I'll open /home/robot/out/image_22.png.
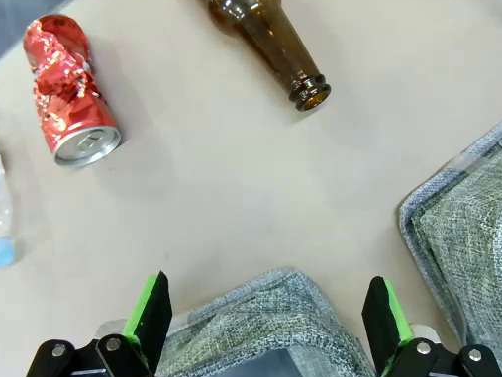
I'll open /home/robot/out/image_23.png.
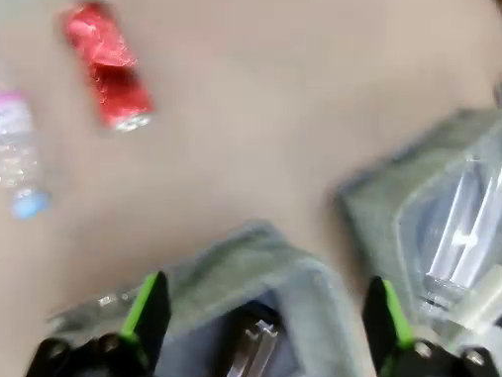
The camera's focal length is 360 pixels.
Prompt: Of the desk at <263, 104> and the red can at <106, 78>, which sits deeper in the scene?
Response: That would be the desk.

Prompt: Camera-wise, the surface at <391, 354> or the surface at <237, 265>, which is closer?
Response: The surface at <391, 354>, it seems.

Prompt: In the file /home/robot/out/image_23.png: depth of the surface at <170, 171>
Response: It's about 347 mm away.

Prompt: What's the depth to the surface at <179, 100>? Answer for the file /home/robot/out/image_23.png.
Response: Roughly 346 mm from the viewpoint.

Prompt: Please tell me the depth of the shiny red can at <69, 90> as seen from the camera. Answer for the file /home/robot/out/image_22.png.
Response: Depth: 226 mm.

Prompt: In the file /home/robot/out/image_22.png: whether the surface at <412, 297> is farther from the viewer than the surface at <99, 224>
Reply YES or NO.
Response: NO.

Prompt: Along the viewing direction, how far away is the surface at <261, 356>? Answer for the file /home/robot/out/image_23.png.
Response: Depth: 330 mm.

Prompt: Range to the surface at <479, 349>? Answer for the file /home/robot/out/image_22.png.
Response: The surface at <479, 349> sits about 86 mm away.

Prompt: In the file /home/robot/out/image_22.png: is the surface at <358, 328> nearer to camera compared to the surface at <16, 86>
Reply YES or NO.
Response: YES.

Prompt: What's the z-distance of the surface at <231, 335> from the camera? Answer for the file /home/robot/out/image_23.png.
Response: The camera is 350 mm from the surface at <231, 335>.

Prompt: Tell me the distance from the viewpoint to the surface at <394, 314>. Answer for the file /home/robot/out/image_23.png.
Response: About 107 mm.

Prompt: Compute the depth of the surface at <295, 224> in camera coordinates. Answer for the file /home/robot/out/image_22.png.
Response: 238 mm.

